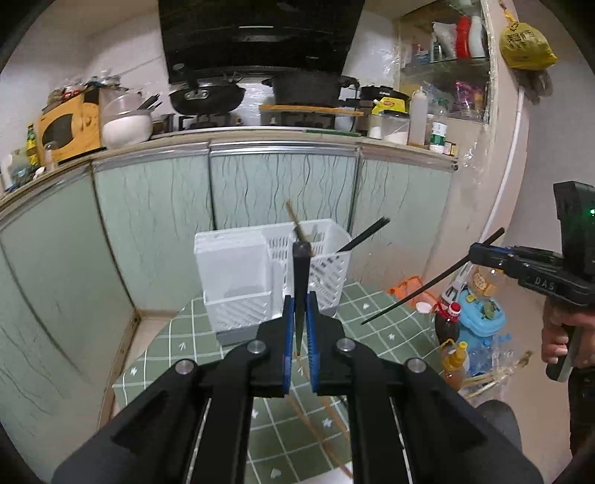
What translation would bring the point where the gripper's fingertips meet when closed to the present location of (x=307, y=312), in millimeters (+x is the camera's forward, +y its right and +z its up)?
(-27, 5, 4)

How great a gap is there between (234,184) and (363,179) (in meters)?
0.397

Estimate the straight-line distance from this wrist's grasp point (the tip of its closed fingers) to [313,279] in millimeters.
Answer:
235

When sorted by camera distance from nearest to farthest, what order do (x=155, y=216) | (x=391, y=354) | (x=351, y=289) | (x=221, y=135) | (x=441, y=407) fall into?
(x=441, y=407)
(x=391, y=354)
(x=351, y=289)
(x=221, y=135)
(x=155, y=216)

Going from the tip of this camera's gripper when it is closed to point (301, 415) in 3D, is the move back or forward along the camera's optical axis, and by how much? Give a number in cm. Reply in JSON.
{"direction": "forward", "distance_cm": 13.7}

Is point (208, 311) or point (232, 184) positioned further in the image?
point (232, 184)

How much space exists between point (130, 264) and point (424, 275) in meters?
1.275

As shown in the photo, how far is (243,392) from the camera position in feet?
0.187

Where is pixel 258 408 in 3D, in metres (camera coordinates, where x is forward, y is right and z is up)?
(0.273, -0.058, -0.237)

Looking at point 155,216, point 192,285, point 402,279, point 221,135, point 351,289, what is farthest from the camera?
point 402,279

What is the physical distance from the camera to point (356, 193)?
2.317ft

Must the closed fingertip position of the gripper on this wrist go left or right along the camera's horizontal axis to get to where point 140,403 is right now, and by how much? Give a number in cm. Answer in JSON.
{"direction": "left", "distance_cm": 4.8}

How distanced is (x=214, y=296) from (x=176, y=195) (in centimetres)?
44.9

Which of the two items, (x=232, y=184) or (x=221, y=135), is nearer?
(x=221, y=135)

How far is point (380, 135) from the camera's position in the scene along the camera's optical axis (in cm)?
73.1

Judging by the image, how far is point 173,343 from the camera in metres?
0.351

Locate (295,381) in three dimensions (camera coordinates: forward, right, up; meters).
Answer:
(0.320, -0.003, -0.214)

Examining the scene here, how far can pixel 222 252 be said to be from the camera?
308mm

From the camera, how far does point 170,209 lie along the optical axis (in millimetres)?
644

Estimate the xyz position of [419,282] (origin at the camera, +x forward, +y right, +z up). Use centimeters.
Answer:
(85.2, 50.7, -14.8)

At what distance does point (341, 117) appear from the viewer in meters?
1.064

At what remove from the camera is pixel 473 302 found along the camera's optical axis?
2.446 ft

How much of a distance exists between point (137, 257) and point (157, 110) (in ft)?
2.675

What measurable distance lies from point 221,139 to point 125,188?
364 mm

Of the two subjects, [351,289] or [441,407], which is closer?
[441,407]

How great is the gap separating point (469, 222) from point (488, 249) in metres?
0.694

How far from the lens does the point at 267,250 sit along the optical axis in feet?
1.056
